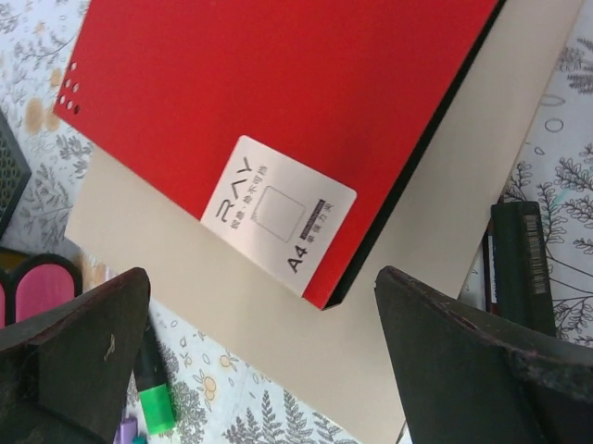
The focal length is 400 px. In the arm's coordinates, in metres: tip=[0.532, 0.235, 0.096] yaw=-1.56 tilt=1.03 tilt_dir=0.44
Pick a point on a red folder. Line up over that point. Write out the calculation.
Red folder: pixel (264, 102)
Spot straight below the gripper: (325, 266)
Offset right in the picture ≈ -0.042 m
Offset up in the picture ≈ 0.090 m
Picture right, in the arm's axes = (cos(yaw), sin(yaw)) = (cos(-1.56), sin(-1.56)) = (0.011, -1.000)
Picture up, in the arm's axes = (-sin(yaw), cos(yaw)) = (1.000, 0.011)
Move = offset right * picture right + offset up * picture up = -0.042 * (0.011, -1.000) + 0.090 * (1.000, 0.011) = (0.090, 0.043) m
New position = tip + move = (0.532, 0.235) + (0.090, 0.043) = (0.622, 0.278) m
Distance to move = sqrt(0.090^2 + 0.043^2) = 0.100 m
Lined up already (within 0.02 m)? 0.100 >= 0.02, so no
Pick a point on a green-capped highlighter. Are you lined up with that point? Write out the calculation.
Green-capped highlighter: pixel (149, 372)
Spot straight below the gripper: (325, 266)
Offset right in the picture ≈ -0.159 m
Offset up in the picture ≈ -0.087 m
Picture right, in the arm's axes = (cos(yaw), sin(yaw)) = (cos(-1.56), sin(-1.56)) = (0.011, -1.000)
Picture up, in the arm's axes = (-sin(yaw), cos(yaw)) = (1.000, 0.011)
Move = offset right * picture right + offset up * picture up = -0.159 * (0.011, -1.000) + (-0.087) * (1.000, 0.011) = (-0.089, 0.158) m
New position = tip + move = (0.532, 0.235) + (-0.089, 0.158) = (0.443, 0.393) m
Distance to move = sqrt((-0.089)^2 + 0.158^2) = 0.181 m
Lined up (within 0.02 m)? 0.181 >= 0.02, so no
